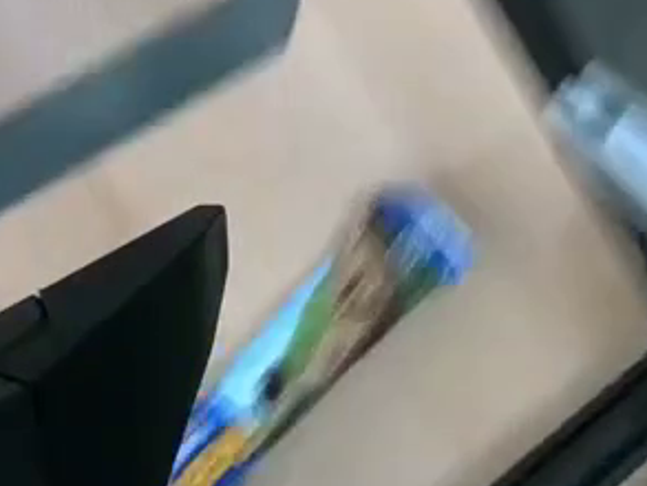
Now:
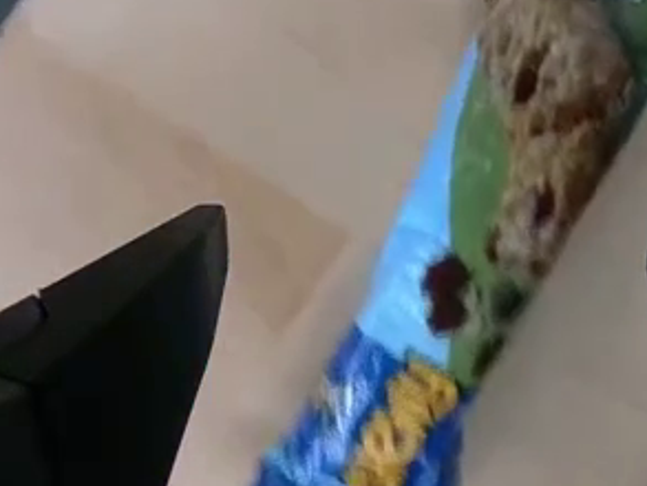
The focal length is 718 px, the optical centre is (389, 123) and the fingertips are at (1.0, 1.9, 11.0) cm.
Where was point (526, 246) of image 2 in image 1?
[317, 377]
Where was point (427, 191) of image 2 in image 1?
[274, 334]
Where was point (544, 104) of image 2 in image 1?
[351, 305]
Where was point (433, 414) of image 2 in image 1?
[236, 460]
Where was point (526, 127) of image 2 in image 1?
[342, 314]
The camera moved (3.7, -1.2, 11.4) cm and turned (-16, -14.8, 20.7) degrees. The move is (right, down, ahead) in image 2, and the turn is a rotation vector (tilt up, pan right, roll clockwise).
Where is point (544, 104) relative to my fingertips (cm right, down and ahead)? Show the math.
In image 1: (351, 305)
Lens distortion: too large to triangulate
Estimated depth ≈ 14.3 cm
Right of the camera = (x - centre x) × depth / focal length = (544 - 389) × 14.3 / 718 = 3.1 cm
Down from the camera = (y - centre y) × depth / focal length = (104 - 123) × 14.3 / 718 = -0.4 cm
From the fingertips = (right, down, depth) - fingertips = (3.1, -0.4, 14.3) - (1.0, 1.9, 11.0) = (2.1, -2.3, 3.3) cm
Is that point where the fingertips would close? no
